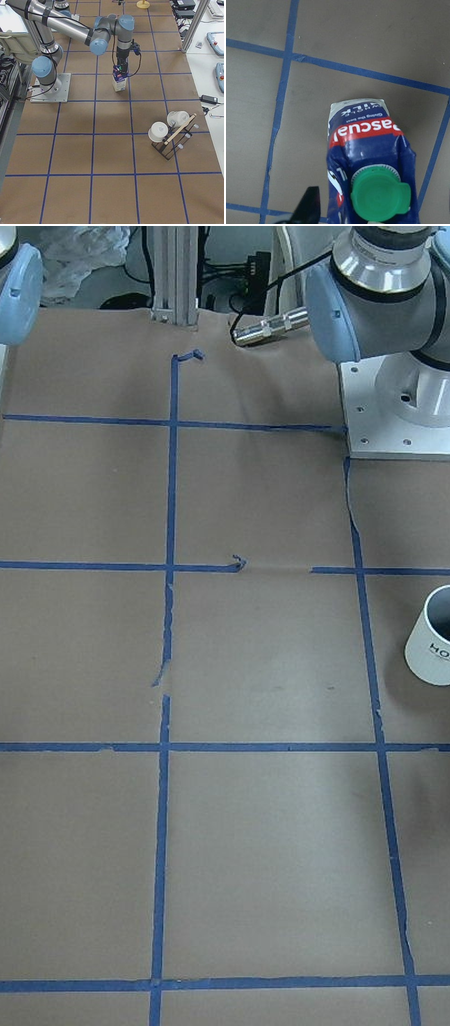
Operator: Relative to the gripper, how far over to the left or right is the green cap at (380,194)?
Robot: left by 0.004 m
